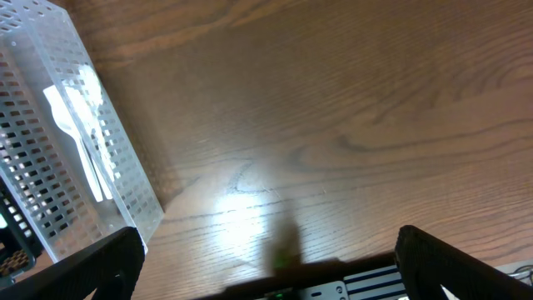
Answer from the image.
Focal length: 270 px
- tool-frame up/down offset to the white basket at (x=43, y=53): up 1.8 inches
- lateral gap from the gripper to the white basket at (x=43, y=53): left 9.2 inches
